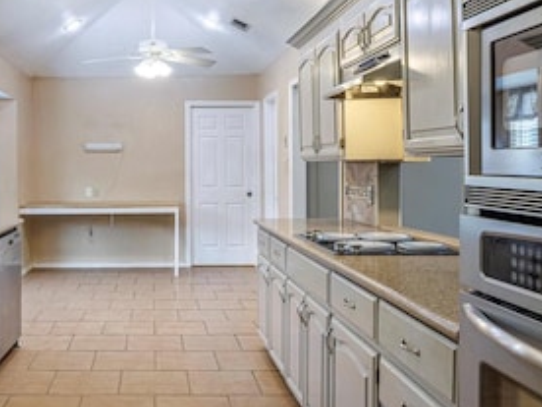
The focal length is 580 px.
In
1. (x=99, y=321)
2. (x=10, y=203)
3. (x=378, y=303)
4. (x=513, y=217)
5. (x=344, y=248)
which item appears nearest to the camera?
(x=513, y=217)

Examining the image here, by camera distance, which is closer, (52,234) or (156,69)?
(156,69)

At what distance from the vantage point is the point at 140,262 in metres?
6.80

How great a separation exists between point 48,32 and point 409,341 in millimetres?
4738

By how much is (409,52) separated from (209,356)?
2339mm

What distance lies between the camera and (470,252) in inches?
53.8

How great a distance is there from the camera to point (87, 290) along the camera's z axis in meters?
5.55

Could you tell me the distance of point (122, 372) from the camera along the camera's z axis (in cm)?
341

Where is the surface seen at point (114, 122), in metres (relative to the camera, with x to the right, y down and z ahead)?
(-1.89, -0.97, 6.73)

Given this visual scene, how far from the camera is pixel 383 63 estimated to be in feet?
8.05

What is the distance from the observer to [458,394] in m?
1.46

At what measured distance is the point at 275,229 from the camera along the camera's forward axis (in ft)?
11.4

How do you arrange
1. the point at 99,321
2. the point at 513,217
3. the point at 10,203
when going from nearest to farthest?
1. the point at 513,217
2. the point at 99,321
3. the point at 10,203

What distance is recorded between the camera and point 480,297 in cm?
134

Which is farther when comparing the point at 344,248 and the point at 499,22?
the point at 344,248

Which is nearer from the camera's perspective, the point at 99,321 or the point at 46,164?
the point at 99,321

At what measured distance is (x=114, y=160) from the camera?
6.75 metres

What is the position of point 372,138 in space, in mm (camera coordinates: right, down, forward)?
(480, -338, 3142)

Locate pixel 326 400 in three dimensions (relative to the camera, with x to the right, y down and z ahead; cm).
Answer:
(19, 78, 248)

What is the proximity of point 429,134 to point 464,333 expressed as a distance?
3.23 ft

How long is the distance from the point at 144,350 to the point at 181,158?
344cm

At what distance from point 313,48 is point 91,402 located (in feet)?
7.86

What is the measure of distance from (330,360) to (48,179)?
5117 mm
